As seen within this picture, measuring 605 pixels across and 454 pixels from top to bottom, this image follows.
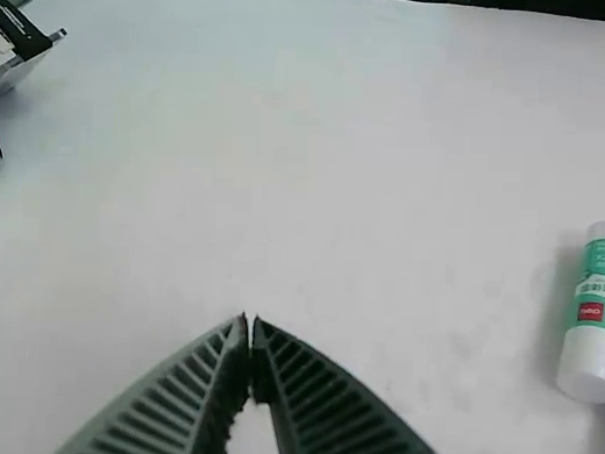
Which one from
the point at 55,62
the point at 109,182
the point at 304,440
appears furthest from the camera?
the point at 55,62

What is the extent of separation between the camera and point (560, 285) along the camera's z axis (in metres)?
0.232

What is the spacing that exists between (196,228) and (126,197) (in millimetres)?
52

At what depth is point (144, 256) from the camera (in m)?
0.261

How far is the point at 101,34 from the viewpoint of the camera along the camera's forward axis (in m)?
0.435

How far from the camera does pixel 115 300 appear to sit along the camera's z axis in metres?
0.244

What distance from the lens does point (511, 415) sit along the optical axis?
195 mm

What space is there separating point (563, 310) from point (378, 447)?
0.541ft

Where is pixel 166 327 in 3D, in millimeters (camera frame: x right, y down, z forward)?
(-60, 45, 231)

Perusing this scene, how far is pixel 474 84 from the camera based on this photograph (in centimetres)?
33.9

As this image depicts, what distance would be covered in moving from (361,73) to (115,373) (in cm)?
24.7

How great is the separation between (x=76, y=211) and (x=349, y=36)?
23.3 centimetres

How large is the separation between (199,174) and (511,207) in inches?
6.62

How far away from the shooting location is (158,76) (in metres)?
0.381

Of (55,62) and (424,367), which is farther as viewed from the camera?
(55,62)

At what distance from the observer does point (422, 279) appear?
23.9cm

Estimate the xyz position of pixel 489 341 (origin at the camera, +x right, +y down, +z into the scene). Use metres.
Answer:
(0.075, 0.046, 0.216)

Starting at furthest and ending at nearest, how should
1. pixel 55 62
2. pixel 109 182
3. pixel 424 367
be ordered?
1. pixel 55 62
2. pixel 109 182
3. pixel 424 367

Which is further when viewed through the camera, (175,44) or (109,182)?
(175,44)

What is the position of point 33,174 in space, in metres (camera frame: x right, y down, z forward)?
(-0.164, -0.032, 0.315)

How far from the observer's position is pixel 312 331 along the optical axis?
22.4 centimetres

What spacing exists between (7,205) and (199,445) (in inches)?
10.45
